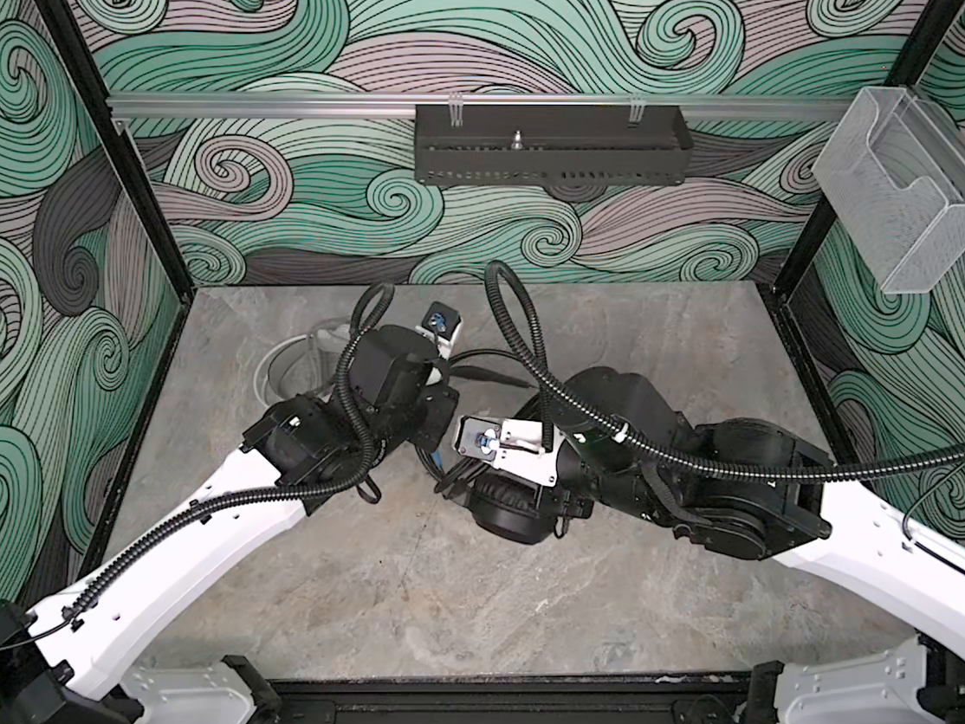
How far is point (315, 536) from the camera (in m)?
0.916
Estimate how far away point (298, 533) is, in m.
0.917
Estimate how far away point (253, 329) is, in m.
1.183
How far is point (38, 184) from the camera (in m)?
0.857
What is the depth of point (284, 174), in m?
1.107
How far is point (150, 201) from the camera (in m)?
1.109
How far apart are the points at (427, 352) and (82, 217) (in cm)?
71.2
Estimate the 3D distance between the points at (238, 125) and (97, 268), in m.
0.319
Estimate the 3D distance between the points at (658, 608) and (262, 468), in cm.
62.5
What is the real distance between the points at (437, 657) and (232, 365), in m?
0.611
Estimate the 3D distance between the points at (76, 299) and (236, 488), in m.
0.650
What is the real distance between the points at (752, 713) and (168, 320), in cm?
113.2
